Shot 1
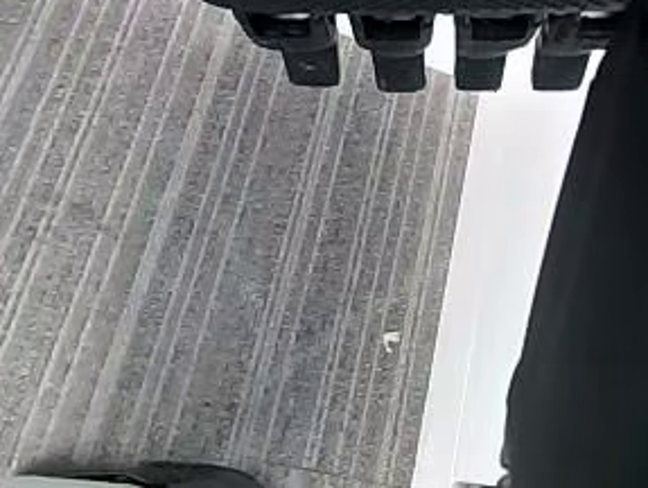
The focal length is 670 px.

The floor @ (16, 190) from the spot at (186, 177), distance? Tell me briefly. Straight-line distance, the floor @ (16, 190) to the spot at (186, 177): 0.14 m.
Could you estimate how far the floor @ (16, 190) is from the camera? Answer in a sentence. From the viewpoint of this photo, the floor @ (16, 190) is 0.62 m away.
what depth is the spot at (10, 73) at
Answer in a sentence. The camera depth at the spot at (10, 73) is 0.64 m.
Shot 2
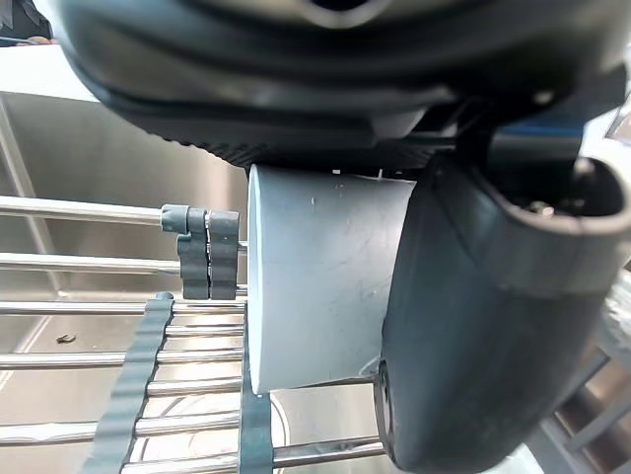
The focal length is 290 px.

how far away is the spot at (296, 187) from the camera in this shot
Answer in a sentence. The distance between the lens and the spot at (296, 187) is 0.08 m.
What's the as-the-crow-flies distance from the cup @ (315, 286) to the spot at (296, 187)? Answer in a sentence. A straight line from the cup @ (315, 286) to the spot at (296, 187) would be 0.03 m long.
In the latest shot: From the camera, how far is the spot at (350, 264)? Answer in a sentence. The range from the camera to the spot at (350, 264) is 0.08 m.
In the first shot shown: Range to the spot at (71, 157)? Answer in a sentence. In camera coordinates, the spot at (71, 157) has a depth of 0.64 m.
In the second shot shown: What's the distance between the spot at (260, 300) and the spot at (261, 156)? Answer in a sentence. The distance of the spot at (260, 300) from the spot at (261, 156) is about 0.04 m.
